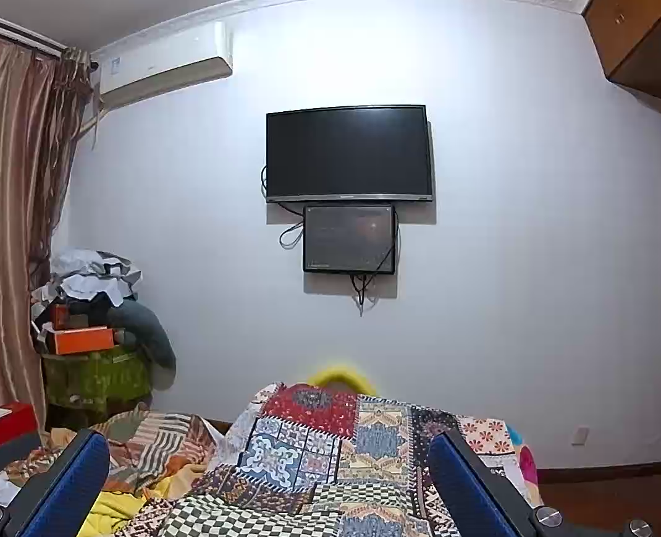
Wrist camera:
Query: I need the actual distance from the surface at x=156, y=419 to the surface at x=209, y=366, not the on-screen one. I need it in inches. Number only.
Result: 25.5
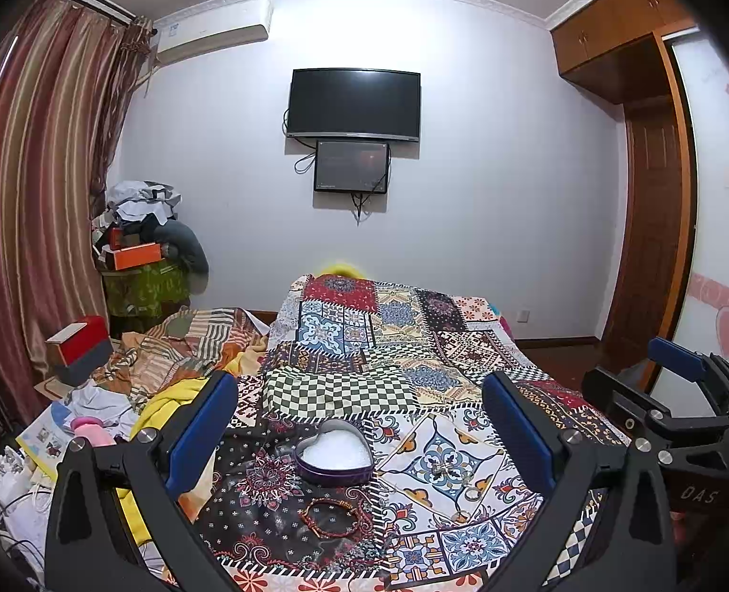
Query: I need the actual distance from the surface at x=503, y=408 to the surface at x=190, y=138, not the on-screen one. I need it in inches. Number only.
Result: 80.1
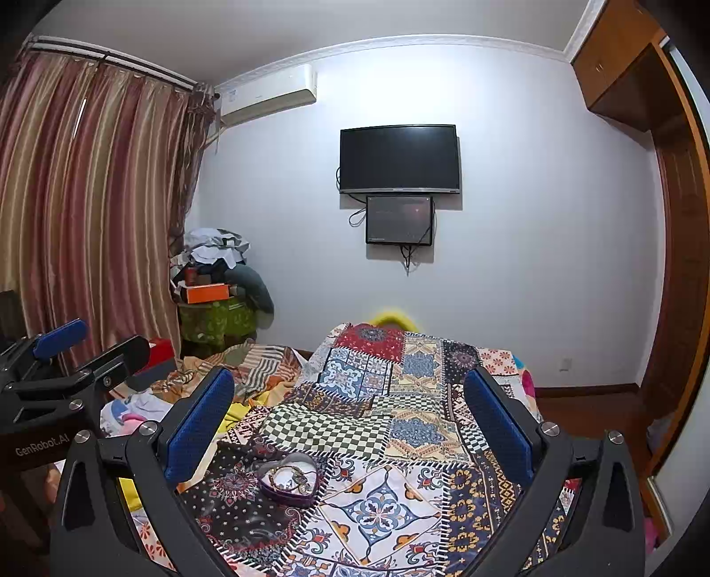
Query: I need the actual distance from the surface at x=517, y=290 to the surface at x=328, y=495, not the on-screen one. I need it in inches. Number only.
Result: 61.4
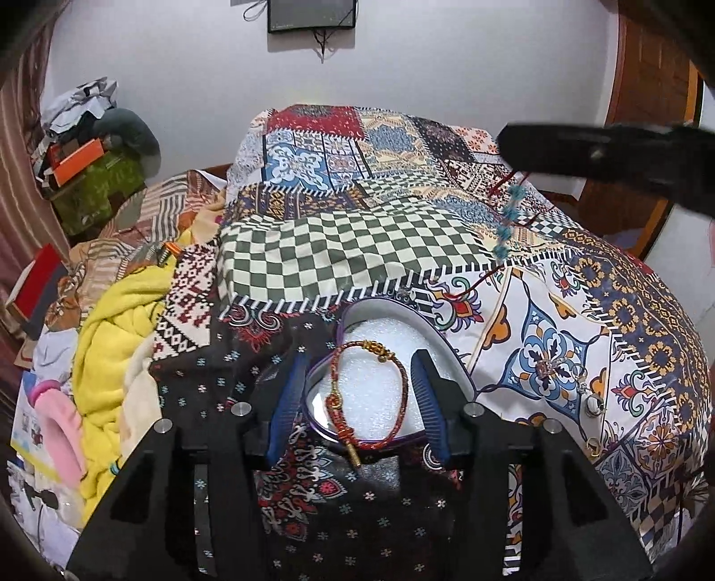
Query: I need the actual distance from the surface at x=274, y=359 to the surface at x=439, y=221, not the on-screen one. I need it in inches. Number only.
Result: 8.3
